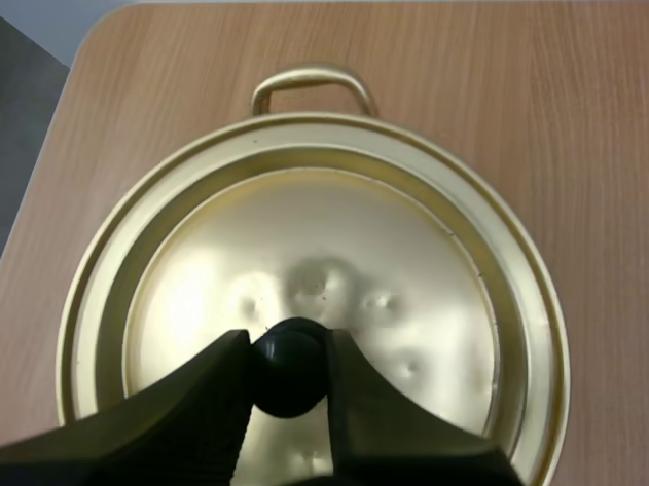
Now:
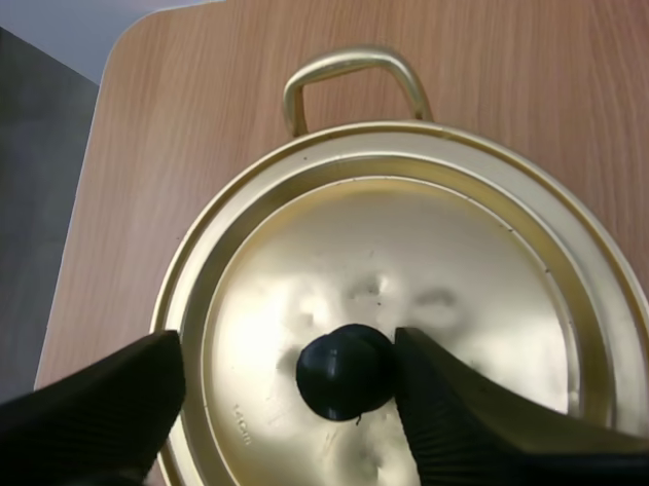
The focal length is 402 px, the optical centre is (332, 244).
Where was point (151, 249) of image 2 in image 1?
hidden
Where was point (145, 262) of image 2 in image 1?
hidden
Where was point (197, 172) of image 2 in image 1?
hidden
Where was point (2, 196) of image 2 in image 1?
out of view
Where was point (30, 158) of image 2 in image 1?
out of view
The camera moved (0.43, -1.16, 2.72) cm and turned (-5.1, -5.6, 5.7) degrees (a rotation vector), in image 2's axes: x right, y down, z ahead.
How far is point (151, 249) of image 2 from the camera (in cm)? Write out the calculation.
Match in image 1: hidden, so can't triangulate
Depth ≈ 24.2 cm
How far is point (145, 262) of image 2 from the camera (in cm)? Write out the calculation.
Match in image 1: hidden, so can't triangulate
Depth ≈ 24.2 cm
